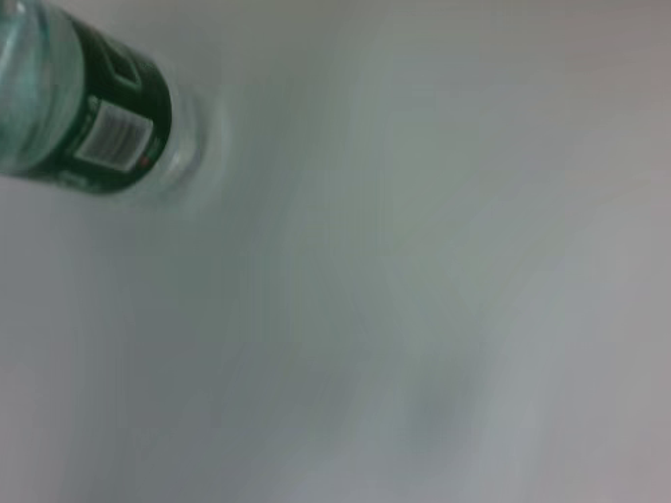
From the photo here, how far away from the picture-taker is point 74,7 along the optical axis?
1.178 feet

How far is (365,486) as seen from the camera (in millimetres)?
295

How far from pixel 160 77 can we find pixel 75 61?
0.189 ft

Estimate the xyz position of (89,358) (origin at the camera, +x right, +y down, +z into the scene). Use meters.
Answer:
(-0.103, 0.045, 0.339)

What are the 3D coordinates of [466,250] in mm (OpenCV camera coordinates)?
(47, 0, 290)

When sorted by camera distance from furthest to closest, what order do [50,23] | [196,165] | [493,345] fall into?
[196,165] > [493,345] > [50,23]

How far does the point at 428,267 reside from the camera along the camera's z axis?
0.294m

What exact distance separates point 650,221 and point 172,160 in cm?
17.4

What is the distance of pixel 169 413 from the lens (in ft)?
1.063

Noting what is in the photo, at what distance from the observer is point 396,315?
297 millimetres

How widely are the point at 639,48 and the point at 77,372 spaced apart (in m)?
0.249

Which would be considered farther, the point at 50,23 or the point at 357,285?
the point at 357,285

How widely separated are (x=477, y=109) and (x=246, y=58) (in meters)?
0.097

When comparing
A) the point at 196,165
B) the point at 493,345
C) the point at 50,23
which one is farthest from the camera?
the point at 196,165

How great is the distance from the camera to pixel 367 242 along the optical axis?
0.994ft

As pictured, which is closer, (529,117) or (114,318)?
(529,117)

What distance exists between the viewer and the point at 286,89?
0.320 m

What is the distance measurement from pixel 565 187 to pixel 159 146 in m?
0.146

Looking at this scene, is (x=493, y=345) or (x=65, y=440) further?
(x=65, y=440)

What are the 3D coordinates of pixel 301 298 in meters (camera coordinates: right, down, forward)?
(-0.013, 0.018, 0.310)

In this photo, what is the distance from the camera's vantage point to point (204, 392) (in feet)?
1.049

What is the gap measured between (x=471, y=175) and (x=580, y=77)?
4.9 cm

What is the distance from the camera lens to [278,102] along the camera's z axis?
0.321m
